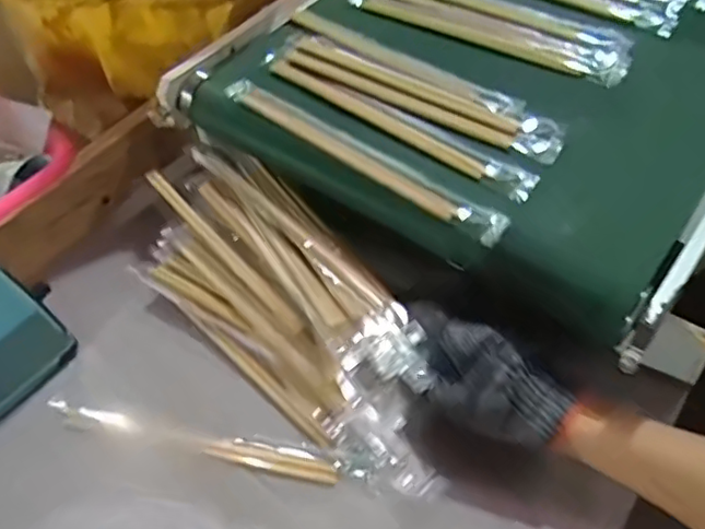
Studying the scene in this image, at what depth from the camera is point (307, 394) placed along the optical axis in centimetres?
47.2

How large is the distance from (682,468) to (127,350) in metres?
0.404

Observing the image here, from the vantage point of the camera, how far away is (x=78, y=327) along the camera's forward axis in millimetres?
539

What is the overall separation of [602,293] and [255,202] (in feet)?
0.887

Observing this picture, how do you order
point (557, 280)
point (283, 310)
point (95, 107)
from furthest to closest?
point (95, 107) > point (283, 310) > point (557, 280)

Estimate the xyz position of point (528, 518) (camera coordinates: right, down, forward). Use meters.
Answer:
(0.116, 0.167, 0.422)

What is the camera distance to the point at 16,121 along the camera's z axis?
59.5 centimetres

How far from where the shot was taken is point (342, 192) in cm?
49.8

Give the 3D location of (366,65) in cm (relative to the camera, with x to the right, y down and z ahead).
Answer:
(1.2, -16.1, 53.6)

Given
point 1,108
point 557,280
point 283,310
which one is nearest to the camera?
point 557,280

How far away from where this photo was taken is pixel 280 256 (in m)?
0.497

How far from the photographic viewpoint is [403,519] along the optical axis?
42.3 centimetres

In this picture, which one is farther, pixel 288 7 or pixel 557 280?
pixel 288 7

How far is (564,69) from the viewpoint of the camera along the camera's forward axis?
0.528m

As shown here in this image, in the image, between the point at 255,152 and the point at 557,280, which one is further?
the point at 255,152

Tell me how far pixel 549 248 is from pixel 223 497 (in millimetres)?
275

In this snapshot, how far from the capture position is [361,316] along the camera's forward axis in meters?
0.454

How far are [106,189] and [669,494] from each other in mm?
508

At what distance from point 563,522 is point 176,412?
28.4cm

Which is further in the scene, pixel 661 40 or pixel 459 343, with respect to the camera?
pixel 661 40

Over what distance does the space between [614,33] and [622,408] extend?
31.6 cm

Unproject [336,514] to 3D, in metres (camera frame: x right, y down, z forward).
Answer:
(-0.011, 0.166, 0.434)

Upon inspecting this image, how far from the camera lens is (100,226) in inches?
24.37
